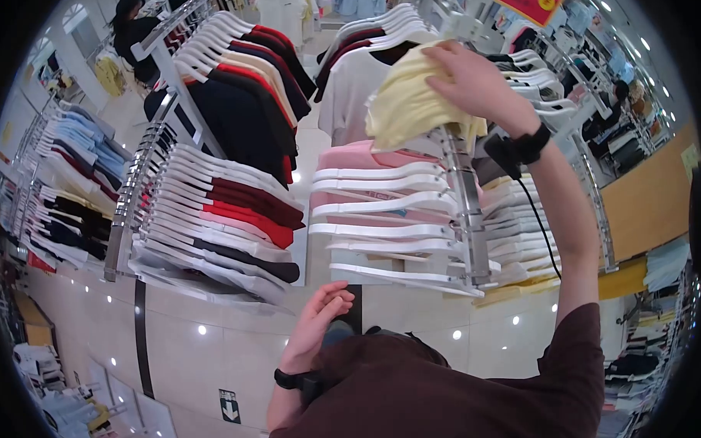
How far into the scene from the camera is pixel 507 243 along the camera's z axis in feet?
1.784

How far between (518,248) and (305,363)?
588mm

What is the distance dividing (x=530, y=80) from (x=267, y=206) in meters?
0.904

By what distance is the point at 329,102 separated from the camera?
62.0 cm

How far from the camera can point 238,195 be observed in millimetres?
497

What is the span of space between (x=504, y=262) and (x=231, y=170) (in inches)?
28.91

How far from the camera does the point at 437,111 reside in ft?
1.103

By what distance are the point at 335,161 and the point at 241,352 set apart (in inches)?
62.62

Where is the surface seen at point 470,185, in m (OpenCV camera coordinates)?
(0.170, -0.048, 0.304)

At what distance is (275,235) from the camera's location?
2.008 feet

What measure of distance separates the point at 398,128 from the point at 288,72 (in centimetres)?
35.6

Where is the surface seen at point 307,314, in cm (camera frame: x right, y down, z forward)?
(-7.5, 16.6, 38.5)

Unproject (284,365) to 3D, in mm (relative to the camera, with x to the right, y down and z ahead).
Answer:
(-120, 266, 358)

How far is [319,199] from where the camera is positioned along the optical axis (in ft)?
2.504

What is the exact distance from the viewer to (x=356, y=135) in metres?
0.714

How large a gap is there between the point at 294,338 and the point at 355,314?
1.193 m

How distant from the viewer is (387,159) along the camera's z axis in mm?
554

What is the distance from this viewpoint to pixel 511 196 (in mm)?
568
